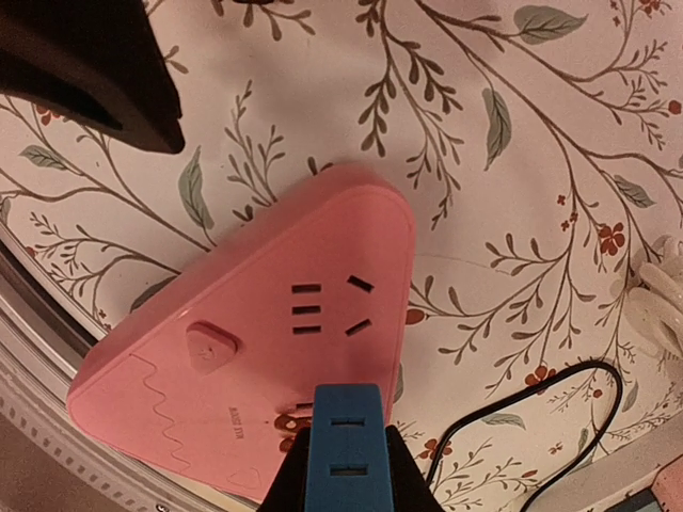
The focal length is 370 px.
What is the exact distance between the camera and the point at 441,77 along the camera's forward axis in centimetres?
10.4

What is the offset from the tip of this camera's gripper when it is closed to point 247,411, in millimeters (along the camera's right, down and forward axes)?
(-31, -3, 12)

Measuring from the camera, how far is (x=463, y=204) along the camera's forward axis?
0.12 m

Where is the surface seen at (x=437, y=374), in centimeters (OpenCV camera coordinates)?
(4.0, 5.1, 14.6)

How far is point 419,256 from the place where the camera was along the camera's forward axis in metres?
0.13

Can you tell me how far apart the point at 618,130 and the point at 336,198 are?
0.375 ft

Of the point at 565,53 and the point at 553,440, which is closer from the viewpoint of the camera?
the point at 565,53

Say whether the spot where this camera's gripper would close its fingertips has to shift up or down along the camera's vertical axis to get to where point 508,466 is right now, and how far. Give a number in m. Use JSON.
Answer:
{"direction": "down", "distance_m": 0.073}

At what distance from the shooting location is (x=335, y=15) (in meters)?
0.10

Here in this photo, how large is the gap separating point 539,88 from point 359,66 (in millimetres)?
62

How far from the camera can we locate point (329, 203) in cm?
8.6

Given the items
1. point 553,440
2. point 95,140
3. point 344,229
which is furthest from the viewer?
point 553,440

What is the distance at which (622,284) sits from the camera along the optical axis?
130mm

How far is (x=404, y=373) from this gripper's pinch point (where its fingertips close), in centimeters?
5.8

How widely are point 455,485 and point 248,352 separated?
167 mm

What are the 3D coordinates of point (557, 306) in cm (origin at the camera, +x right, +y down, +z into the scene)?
(9.0, 2.2, 13.4)

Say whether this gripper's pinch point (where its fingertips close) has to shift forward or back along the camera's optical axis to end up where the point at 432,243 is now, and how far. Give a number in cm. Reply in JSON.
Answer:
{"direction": "forward", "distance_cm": 3.1}

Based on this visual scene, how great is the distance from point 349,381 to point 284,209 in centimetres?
5.5

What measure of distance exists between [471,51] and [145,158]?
0.12 meters

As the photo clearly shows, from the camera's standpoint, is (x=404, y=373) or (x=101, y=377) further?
(x=404, y=373)

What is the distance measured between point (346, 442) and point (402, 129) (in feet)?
0.30

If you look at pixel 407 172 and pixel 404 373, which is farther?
pixel 404 373

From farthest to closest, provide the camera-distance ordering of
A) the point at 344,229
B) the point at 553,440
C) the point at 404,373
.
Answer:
1. the point at 553,440
2. the point at 404,373
3. the point at 344,229

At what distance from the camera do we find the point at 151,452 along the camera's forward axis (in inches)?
4.13

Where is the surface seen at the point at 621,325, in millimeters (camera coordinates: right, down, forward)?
(135, 35, 139)

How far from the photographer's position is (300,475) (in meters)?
0.07

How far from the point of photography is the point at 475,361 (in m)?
0.14
